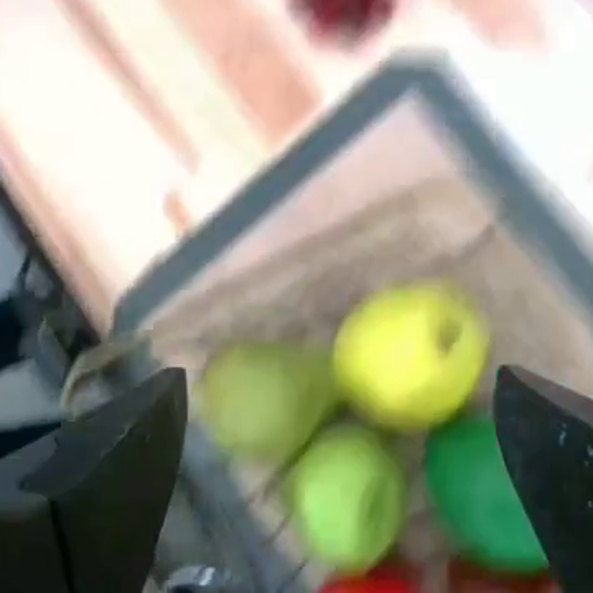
> In this frame rotated by 180 degrees, is the green pear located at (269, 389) to the right or left of the yellow-green plastic apple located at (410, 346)?
Right.
> Someone told to hand over the left one of the yellow-green plastic apple and the green pear, as seen in this photo, gives the yellow-green plastic apple. Was that wrong?
Yes.
